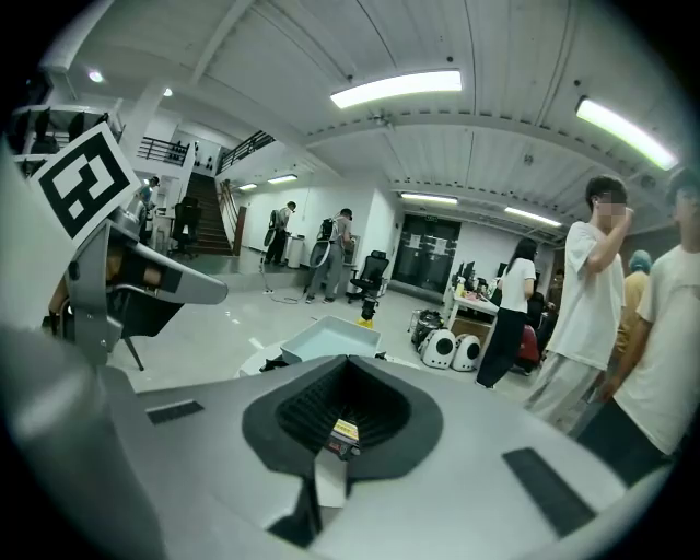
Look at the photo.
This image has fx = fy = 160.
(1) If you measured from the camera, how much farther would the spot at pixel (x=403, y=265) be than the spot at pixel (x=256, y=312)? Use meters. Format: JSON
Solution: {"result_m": 3.26}
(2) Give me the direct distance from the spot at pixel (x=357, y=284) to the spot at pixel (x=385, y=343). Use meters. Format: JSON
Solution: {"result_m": 1.48}
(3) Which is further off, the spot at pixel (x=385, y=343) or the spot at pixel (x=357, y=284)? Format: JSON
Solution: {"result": "spot at pixel (x=357, y=284)"}
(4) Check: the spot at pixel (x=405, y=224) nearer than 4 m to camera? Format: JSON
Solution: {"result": false}
